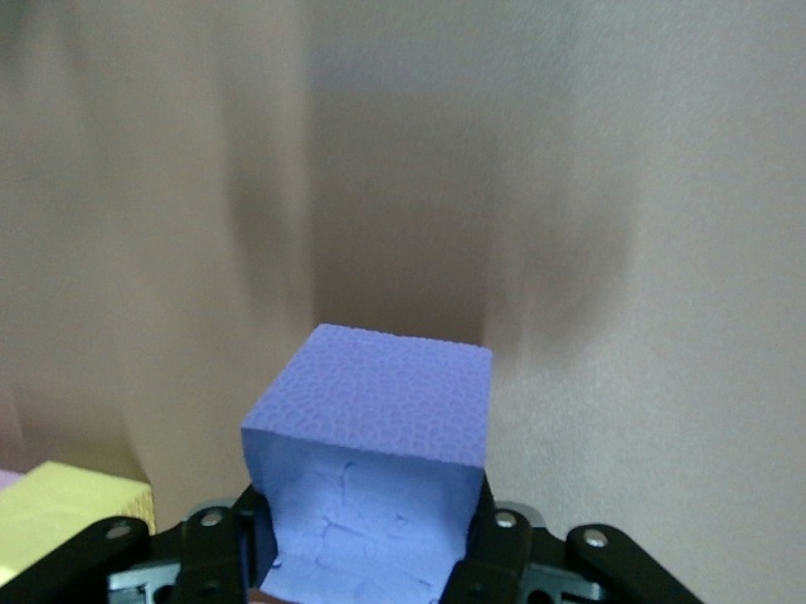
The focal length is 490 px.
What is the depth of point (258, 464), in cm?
12.2
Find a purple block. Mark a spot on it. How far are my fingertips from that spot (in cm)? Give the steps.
Where the fingertips would meet: at (376, 491), depth ≈ 16.4 cm
Purple block: at (364, 441), depth ≈ 11.6 cm
Forward = object depth − fingertip depth = 11.6 − 16.4 = -4.8 cm
Right of the fingertips ≈ 0.0 cm
Down from the fingertips ≈ -3.0 cm
Distance = √(forward² + right² + down²) = √((-4.8)² + 0.0² + (-3.0)²) = 5.7 cm
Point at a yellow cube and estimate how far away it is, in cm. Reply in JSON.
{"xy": [64, 508], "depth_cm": 22.3}
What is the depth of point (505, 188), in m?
0.17
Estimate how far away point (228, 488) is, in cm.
22.9
